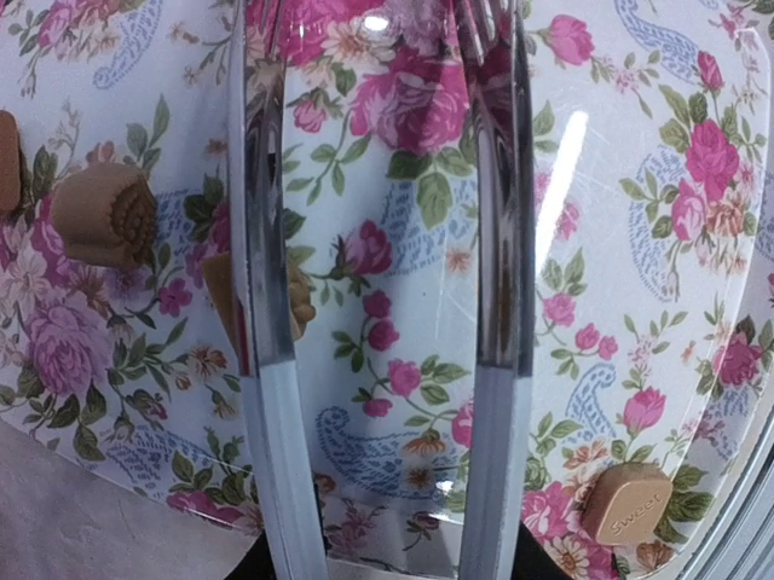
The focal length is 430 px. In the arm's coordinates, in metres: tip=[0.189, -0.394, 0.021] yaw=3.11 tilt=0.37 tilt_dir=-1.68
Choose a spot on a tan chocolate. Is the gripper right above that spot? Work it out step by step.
Tan chocolate: pixel (630, 496)
Going straight down, the gripper lands at: (391, 477)
Offset right in the picture: about 0.069 m
Offset up in the picture: about -0.011 m
Picture right, in the arm's axes = (cos(yaw), sin(yaw)) = (cos(3.11), sin(3.11)) = (-1.000, 0.032)
Picture up, in the arm's axes = (-sin(yaw), cos(yaw)) = (-0.032, -1.000)
Move = offset right * picture right + offset up * picture up = 0.069 * (-1.000, 0.032) + (-0.011) * (-0.032, -1.000) = (-0.069, 0.013) m
Goal = tip + move = (0.189, -0.394) + (-0.069, 0.013) = (0.120, -0.381) m
Distance to move = sqrt((-0.069)^2 + 0.013^2) = 0.070 m
Lined up (within 0.02 m)? 0.070 >= 0.02, so no
